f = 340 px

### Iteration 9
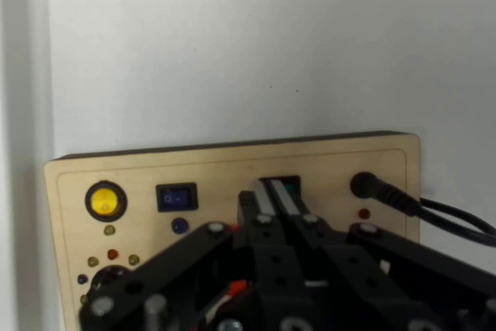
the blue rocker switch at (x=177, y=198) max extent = 21 mm

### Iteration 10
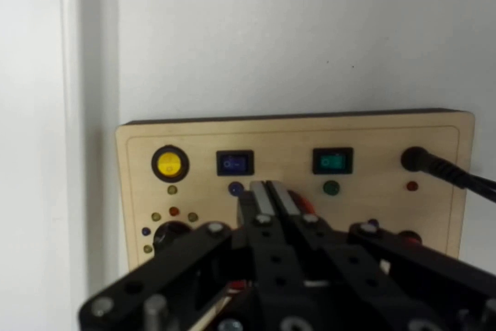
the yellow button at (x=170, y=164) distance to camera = 195 mm
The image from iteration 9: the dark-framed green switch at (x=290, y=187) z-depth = 169 mm
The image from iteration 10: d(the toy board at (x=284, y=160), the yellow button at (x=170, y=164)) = 65 mm
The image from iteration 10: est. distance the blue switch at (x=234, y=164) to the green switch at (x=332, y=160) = 53 mm
